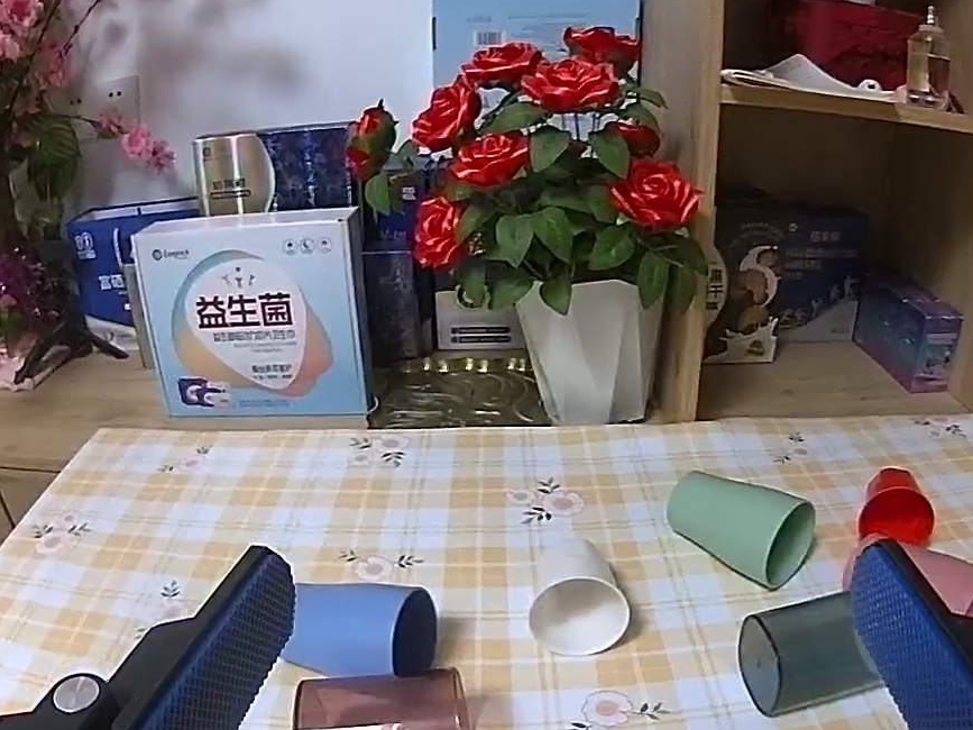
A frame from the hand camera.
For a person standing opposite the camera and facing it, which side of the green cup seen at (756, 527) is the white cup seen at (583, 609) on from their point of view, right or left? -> right
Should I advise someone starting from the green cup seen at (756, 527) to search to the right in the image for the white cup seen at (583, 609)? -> no
